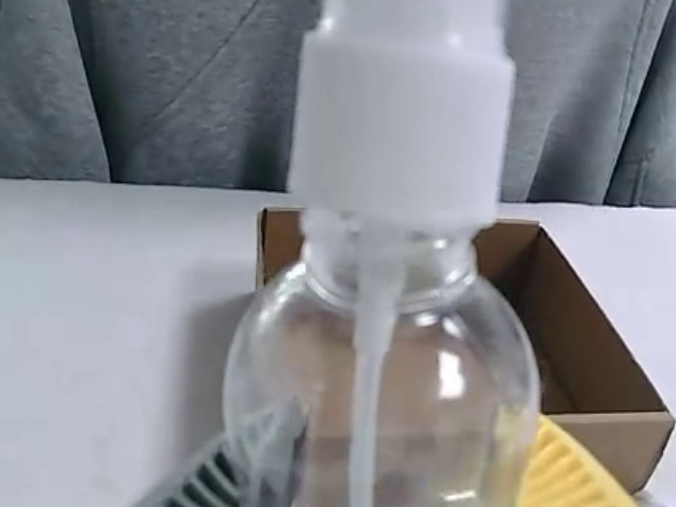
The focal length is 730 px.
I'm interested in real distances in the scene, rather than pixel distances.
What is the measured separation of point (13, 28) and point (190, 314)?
9.03 inches

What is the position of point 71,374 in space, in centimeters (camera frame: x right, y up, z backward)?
(-12.3, -5.6, -34.4)

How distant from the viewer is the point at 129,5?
47.7cm

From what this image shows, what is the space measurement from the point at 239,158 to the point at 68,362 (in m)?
0.240

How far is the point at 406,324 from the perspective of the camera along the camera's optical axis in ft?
0.379

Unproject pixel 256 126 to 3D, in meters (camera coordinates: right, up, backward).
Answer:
(-0.059, 0.093, -0.535)

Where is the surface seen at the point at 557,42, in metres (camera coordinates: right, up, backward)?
(0.152, 0.146, -0.498)

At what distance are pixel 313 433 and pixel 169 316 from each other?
0.277m

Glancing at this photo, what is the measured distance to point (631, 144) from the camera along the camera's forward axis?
562 mm

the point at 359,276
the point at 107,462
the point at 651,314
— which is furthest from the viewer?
the point at 651,314

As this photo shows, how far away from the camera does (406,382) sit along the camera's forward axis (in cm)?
11.5

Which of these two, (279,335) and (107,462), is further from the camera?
(107,462)

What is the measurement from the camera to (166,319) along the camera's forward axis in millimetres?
380

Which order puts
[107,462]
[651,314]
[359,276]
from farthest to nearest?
1. [651,314]
2. [107,462]
3. [359,276]

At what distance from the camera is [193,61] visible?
50.4cm

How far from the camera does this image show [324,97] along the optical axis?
0.109 metres

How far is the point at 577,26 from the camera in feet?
1.610

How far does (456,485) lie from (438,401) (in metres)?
0.015

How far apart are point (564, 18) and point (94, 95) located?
325 mm

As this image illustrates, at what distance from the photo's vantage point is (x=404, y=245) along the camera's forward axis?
0.113 metres

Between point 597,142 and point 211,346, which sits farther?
point 597,142

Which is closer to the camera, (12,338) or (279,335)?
(279,335)

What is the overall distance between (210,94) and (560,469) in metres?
0.440
